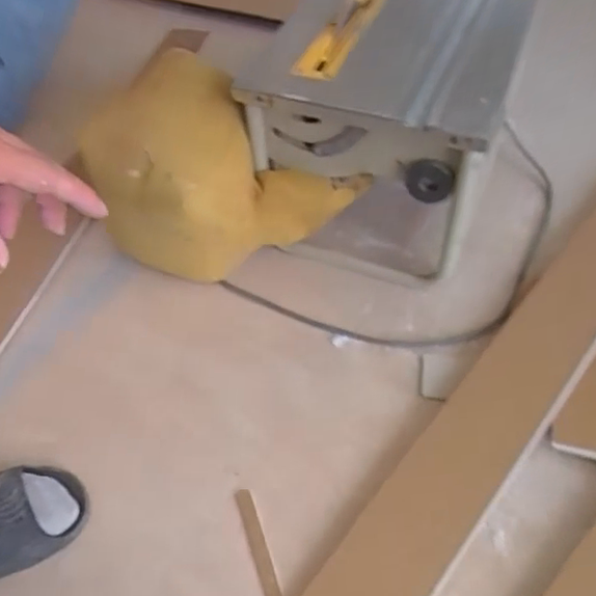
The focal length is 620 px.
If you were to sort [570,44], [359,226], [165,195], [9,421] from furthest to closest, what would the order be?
1. [570,44]
2. [359,226]
3. [9,421]
4. [165,195]

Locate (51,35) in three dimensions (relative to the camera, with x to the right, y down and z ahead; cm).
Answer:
(-44.3, -47.2, 108.7)

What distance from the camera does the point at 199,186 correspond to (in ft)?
2.35

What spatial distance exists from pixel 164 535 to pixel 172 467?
3.37 inches

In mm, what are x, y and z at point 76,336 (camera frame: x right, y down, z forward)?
(-320, 56, 879)

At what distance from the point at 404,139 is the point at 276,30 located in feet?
2.60

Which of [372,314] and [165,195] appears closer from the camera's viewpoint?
[165,195]

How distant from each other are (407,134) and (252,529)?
47.0 cm

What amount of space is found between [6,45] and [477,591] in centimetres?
109.1

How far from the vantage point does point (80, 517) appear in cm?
68.1

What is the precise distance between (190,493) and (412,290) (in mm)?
405

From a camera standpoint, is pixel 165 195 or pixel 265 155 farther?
pixel 265 155

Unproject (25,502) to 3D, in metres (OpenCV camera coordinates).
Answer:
(-0.299, 0.224, 0.668)

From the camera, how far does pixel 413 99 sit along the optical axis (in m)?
0.72

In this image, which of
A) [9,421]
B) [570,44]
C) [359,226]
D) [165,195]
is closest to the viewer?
[165,195]

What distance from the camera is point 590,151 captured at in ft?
3.62

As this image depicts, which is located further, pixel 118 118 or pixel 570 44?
pixel 570 44

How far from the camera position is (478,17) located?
854 mm

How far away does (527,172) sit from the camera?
1052 mm

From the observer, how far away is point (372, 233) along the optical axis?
0.98 m

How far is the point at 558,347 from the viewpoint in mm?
850

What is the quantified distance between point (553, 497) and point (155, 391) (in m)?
0.49

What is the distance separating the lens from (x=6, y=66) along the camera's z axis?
3.465ft
